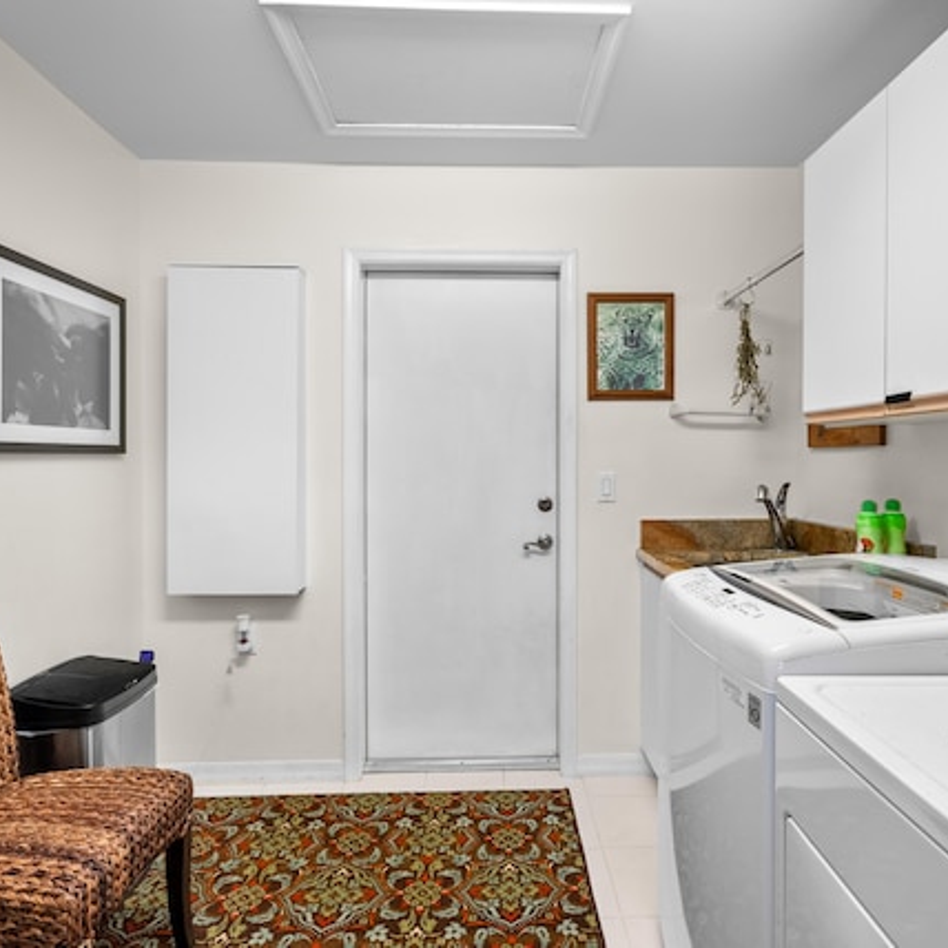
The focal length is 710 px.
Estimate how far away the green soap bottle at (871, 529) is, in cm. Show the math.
Edge pixels: (868, 499), (870, 553)
Actual size: about 15.5 cm
Size in the image = sqrt((870 - 868)^2 + (553 - 499)^2) = 54 px
Depth = focal length * actual size / size in the image = 710 * 15.5 / 54 = 203.8 cm
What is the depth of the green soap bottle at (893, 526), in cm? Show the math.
Edge pixels: (894, 498), (894, 555)
Actual size: about 15.8 cm
Size in the image = 555 - 498 = 57 px
Depth = focal length * actual size / size in the image = 710 * 15.8 / 57 = 196.8 cm
